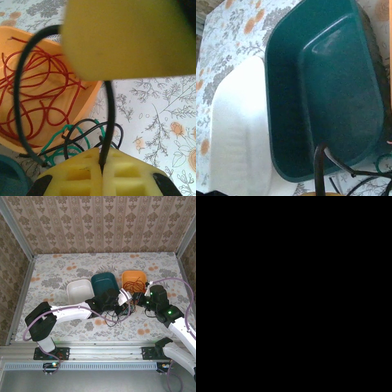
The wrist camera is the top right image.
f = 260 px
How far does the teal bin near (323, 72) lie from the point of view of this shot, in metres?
about 0.386 metres
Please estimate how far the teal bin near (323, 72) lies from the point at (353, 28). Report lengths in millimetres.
about 77 millimetres
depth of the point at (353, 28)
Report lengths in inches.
about 14.3 inches
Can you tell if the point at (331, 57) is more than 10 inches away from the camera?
yes
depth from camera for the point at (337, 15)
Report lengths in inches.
about 14.9 inches
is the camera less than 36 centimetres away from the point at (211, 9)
no
